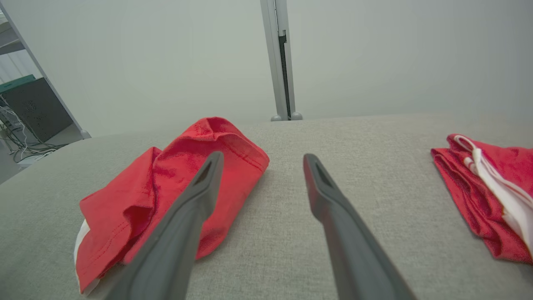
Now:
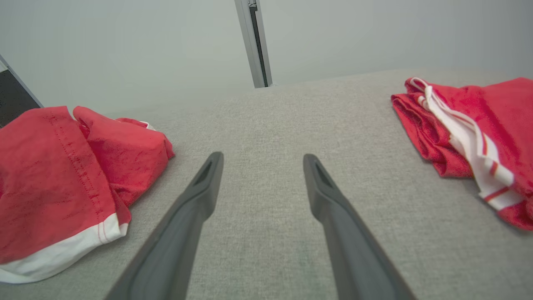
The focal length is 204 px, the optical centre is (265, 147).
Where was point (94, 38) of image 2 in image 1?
[129, 60]
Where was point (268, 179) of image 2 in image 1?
[302, 240]
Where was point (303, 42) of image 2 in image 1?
[330, 74]
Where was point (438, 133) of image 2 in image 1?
[490, 205]
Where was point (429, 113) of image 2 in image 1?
[477, 179]
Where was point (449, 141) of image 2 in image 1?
[502, 216]
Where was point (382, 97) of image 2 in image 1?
[421, 149]
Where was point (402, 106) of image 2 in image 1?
[446, 165]
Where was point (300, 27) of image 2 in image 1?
[328, 60]
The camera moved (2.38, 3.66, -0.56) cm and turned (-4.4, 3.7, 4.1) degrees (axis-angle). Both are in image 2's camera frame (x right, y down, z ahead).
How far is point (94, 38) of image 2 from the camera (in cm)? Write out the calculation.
Match in image 1: (129, 60)
Lens distortion: too large to triangulate
Depth by eye ≈ 65.7 cm
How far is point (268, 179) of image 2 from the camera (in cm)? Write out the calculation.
Match in image 1: (302, 240)
Lens distortion: small
Corrected for the turn = (302, 240) rotated by (4.4, -3.7, -4.1) degrees = (293, 219)
Shift in y = 219 − 179 = 40 px
Pixels from centre = 219 − 147 = 72 px
Depth = (focal length × move down − pixels from centre × move ahead) ÷ shift = (204 × 3.66 − 72 × (-0.56)) ÷ 40 = (746.64 − (-40.32)) ÷ 40 = 786.96 ÷ 40 = 19.7 cm
